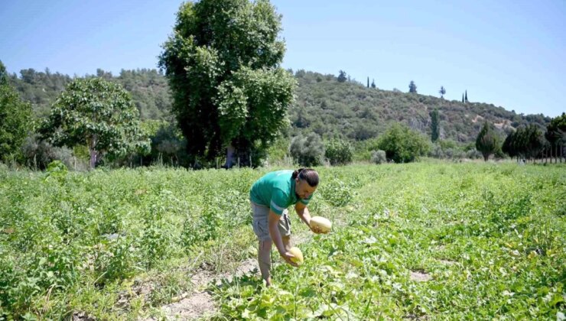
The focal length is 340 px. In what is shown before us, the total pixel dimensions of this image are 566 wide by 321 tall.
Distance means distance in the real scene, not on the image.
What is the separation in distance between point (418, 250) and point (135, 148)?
55.5ft

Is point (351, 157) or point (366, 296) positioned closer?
point (366, 296)

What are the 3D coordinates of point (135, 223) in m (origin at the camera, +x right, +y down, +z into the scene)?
(-2.26, 0.97, 5.23)

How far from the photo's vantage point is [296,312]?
303cm

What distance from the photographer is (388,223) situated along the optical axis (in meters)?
6.39

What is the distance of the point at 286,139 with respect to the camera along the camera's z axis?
47.7m

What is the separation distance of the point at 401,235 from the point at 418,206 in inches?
113

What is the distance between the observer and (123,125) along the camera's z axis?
59.2 ft

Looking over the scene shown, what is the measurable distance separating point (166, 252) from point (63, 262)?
50.2 inches

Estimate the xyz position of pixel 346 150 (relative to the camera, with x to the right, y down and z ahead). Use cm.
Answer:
(830, -124, 4425)

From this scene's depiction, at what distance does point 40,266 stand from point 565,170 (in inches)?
1038

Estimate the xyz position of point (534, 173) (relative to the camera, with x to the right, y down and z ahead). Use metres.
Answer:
(13.48, 0.72, 18.27)

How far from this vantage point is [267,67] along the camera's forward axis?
2180 centimetres

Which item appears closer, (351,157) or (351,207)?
(351,207)

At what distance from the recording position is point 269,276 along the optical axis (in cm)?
387

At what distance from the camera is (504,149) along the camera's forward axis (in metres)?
53.2

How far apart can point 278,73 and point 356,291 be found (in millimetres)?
18336

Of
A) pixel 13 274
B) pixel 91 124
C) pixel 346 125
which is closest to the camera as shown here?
pixel 13 274

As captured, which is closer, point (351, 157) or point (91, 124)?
point (91, 124)

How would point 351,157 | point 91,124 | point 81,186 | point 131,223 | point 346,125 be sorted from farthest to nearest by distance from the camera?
point 346,125 > point 351,157 > point 91,124 > point 81,186 > point 131,223

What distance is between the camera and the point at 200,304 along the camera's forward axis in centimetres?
377

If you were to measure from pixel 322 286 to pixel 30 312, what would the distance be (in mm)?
2891

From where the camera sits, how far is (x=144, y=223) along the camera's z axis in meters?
4.88
